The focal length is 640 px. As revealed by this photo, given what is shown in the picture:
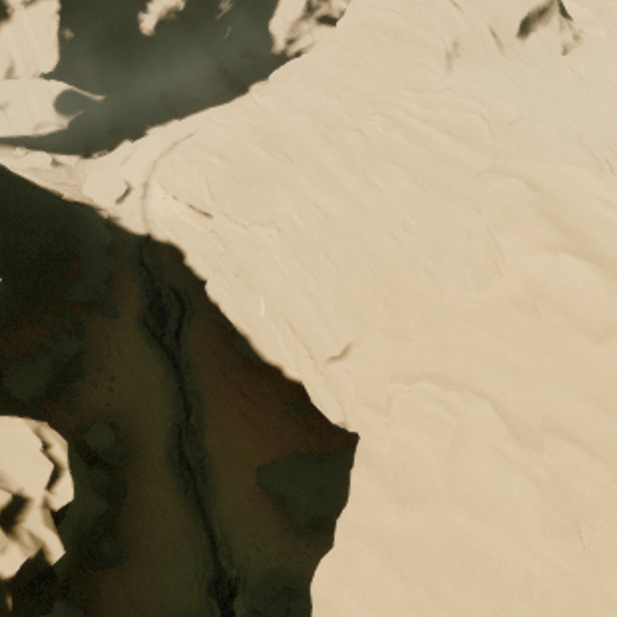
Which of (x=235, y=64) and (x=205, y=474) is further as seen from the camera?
(x=235, y=64)

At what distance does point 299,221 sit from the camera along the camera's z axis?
32669mm

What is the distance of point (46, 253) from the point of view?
3347cm

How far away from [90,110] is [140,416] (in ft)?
90.4

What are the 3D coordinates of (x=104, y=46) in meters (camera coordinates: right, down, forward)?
(-16.50, -21.06, 48.78)

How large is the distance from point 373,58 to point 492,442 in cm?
3195

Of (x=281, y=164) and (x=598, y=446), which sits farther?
(x=281, y=164)

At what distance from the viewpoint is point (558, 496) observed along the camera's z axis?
9.54 meters

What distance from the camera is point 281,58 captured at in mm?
56663

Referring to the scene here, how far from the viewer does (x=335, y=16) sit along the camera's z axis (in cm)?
5579

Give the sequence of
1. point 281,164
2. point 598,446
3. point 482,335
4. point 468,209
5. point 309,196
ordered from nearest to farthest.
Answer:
point 598,446, point 482,335, point 468,209, point 309,196, point 281,164

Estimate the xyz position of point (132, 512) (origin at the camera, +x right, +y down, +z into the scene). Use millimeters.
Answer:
(-8882, 10101, 31232)

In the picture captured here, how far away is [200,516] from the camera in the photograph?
3224 cm

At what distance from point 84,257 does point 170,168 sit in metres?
8.92

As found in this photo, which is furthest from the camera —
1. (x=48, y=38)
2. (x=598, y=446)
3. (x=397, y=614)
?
(x=48, y=38)

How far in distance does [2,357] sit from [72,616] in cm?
1024

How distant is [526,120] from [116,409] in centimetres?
2593

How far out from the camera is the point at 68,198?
44040 mm

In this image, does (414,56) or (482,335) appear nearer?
(482,335)

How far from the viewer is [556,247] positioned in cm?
1112

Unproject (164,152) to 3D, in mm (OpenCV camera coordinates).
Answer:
(-11632, -12473, 49169)

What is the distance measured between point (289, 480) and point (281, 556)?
12.0 ft

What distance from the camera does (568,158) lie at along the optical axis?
31430 mm
